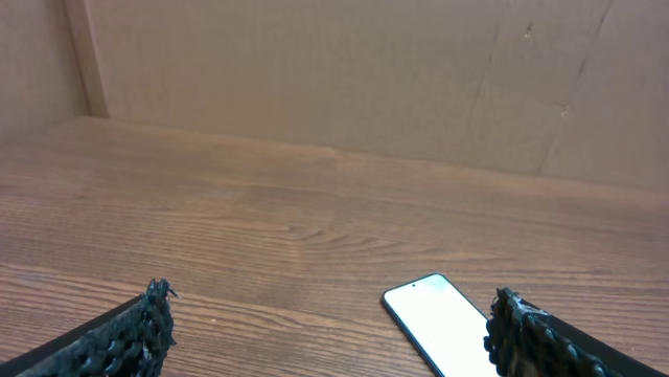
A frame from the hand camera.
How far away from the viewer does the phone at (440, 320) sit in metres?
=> Depth: 0.298 metres.
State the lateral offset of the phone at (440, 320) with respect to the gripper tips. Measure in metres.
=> Maybe 0.093 metres to the right.
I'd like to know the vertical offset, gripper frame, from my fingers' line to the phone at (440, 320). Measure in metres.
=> Moving 0.163 metres down aligns it.
